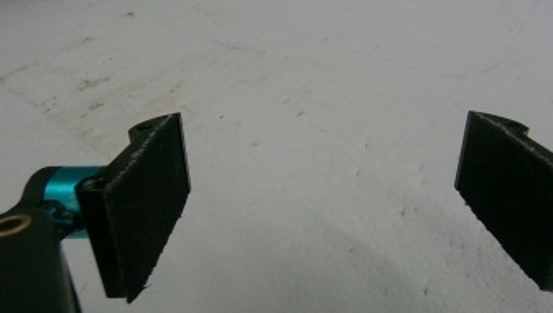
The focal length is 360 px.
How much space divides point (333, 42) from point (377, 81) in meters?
0.06

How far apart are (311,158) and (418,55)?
0.12 m

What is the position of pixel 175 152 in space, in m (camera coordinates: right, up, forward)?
(-0.028, 0.001, 0.100)

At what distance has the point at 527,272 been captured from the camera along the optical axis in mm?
77

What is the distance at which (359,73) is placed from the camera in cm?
22.0

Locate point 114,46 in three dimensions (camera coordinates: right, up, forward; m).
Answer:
(-0.125, 0.085, 0.282)

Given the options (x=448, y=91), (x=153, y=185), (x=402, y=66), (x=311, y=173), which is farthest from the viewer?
(x=402, y=66)

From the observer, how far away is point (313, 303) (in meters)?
0.12

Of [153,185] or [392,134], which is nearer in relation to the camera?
[153,185]

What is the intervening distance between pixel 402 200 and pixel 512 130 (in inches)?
2.75

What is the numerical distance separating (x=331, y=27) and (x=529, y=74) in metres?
0.14

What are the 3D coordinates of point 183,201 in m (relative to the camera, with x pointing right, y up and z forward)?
(-0.026, -0.013, 0.104)

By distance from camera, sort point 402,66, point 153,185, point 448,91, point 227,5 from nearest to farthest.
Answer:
point 153,185, point 448,91, point 402,66, point 227,5

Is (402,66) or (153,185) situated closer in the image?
(153,185)

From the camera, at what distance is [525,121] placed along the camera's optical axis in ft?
0.57

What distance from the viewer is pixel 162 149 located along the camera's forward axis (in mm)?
91

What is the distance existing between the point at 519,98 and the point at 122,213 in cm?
20.4

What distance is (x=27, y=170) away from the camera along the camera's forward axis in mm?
188

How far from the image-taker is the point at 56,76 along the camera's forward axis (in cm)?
25.7

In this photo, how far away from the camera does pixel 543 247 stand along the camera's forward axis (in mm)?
72

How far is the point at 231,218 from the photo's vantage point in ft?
0.50

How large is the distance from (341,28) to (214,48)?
9.5 cm
